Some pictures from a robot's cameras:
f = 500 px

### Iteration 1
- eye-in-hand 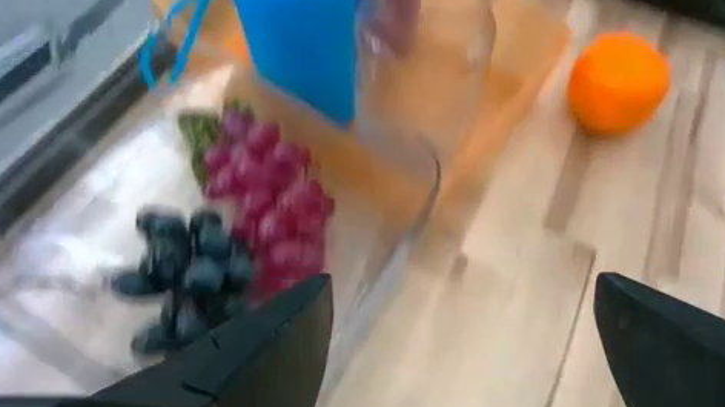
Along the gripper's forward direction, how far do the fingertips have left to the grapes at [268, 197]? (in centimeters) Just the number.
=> 17.4
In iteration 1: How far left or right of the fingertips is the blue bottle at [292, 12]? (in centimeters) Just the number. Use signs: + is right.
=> -8.1

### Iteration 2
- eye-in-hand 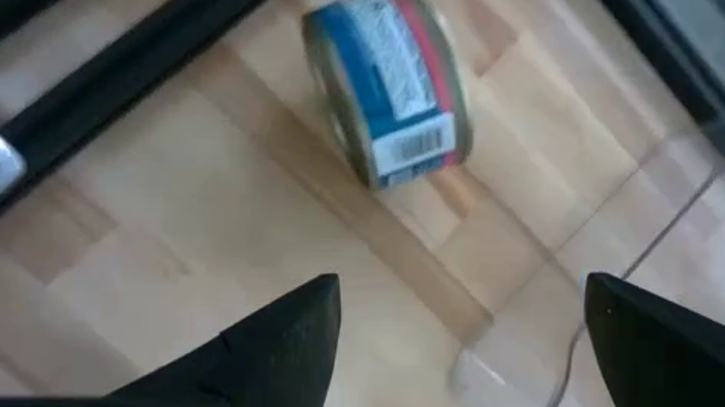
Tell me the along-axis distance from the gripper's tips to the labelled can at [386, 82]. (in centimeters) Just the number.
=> 8.7
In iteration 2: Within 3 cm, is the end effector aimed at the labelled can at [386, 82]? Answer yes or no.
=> no
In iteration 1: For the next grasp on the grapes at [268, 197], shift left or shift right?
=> left
